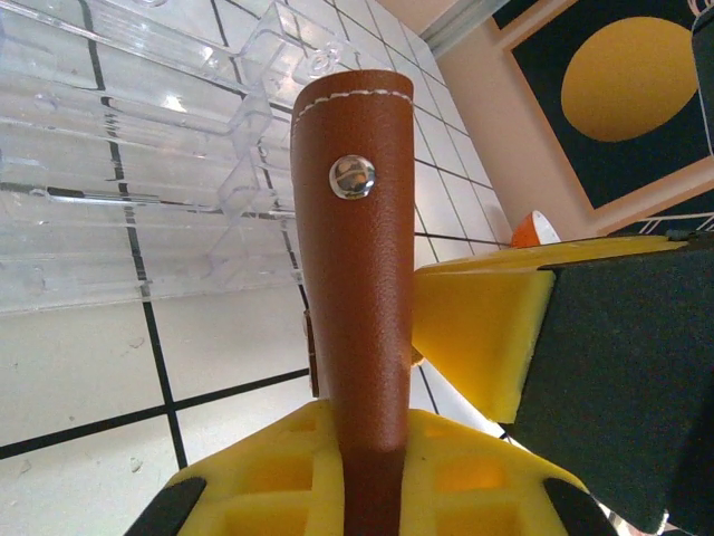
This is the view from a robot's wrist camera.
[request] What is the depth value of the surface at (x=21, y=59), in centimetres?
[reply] Depth: 20.0 cm.
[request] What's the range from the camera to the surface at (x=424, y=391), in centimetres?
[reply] The surface at (x=424, y=391) sits about 32.7 cm away.
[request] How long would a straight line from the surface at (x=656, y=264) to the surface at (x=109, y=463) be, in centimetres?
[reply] Roughly 18.1 cm in a straight line.
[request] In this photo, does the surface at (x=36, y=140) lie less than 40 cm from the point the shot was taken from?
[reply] yes
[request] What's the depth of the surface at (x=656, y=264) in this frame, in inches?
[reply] I'd say 3.1 in.
